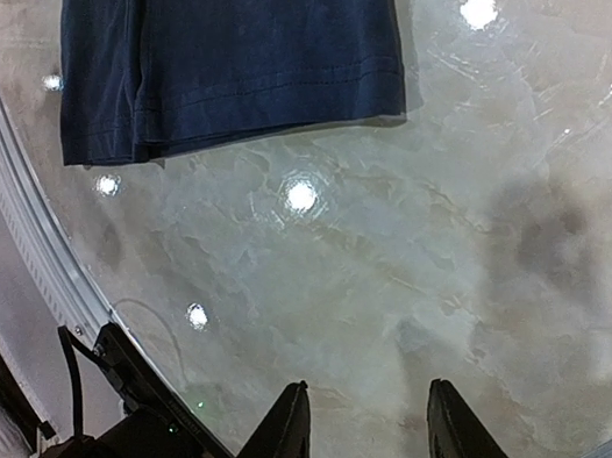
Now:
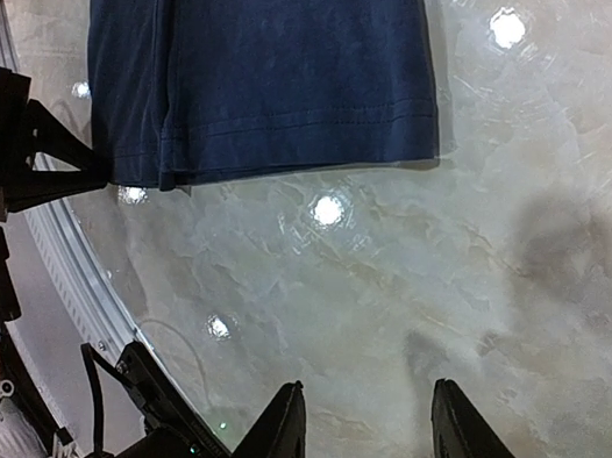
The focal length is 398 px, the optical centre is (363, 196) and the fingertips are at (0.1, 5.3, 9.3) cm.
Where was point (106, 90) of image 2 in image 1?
[79, 70]
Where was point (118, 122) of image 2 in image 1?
[91, 101]
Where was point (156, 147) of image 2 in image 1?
[130, 119]
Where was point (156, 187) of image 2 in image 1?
[130, 161]
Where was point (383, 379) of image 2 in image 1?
[353, 343]
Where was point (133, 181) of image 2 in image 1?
[107, 158]
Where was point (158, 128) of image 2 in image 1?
[132, 100]
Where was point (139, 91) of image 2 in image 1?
[112, 67]
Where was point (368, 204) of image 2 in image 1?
[331, 166]
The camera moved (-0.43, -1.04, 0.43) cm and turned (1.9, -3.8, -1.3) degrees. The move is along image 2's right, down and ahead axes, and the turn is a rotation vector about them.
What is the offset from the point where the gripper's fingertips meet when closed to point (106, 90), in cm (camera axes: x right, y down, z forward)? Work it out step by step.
In image 1: (79, 70)
Lens distortion: too large to triangulate
Depth ≈ 23.3 cm
Right of the camera ≈ -18.2 cm
Down from the camera ≈ -7.5 cm
From the fingertips = (right, down, depth) - fingertips = (-18.2, -7.5, 23.3) - (0.1, 5.3, 9.3) = (-18.3, -12.8, 14.0) cm
Would the fingertips close on that exact spot? no
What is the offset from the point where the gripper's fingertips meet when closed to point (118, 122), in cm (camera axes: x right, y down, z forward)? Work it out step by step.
In image 1: (91, 101)
Lens distortion: too large to triangulate
Depth ≈ 23.0 cm
Right of the camera ≈ -16.6 cm
Down from the camera ≈ -5.0 cm
From the fingertips = (right, down, depth) - fingertips = (-16.6, -5.0, 23.0) - (0.1, 5.3, 9.3) = (-16.7, -10.3, 13.7) cm
Would the fingertips close on that exact spot? no
